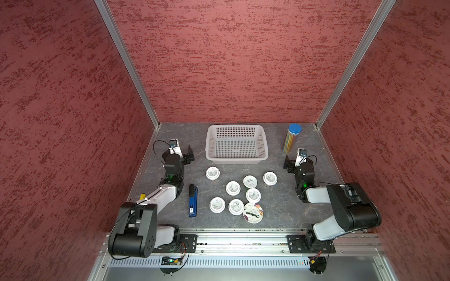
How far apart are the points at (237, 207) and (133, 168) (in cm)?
64.7
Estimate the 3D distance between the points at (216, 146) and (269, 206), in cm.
47.6
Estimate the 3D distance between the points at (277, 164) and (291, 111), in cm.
40.8
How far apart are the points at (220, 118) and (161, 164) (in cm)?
67.1
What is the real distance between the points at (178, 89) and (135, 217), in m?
0.79
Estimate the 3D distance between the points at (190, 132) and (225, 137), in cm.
25.9
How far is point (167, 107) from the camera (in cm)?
116.9
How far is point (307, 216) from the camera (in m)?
0.84
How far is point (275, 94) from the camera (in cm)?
107.8
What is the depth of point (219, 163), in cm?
101.8
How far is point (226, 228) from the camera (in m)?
0.81
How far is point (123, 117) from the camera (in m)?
0.89
